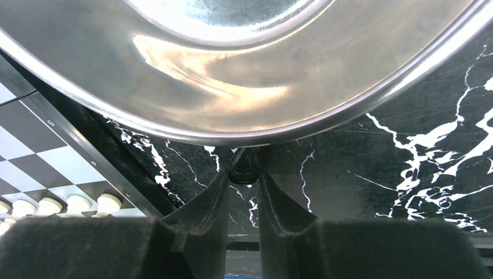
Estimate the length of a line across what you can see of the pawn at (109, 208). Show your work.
True size ≈ 1.4 cm
Edges: (98, 204), (117, 211)
Size in pixels = sqrt((117 - 98)^2 + (211 - 204)^2) = 20 px
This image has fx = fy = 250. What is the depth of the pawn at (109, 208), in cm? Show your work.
Distance from the camera = focal length * true size / size in pixels = 250 * 1.4 / 20 = 17.5 cm
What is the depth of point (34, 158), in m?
0.159
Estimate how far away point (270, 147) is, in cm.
13.8
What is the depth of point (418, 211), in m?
0.152
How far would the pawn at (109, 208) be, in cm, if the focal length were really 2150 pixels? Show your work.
Distance from the camera = focal length * true size / size in pixels = 2150 * 1.4 / 20 = 150.5 cm
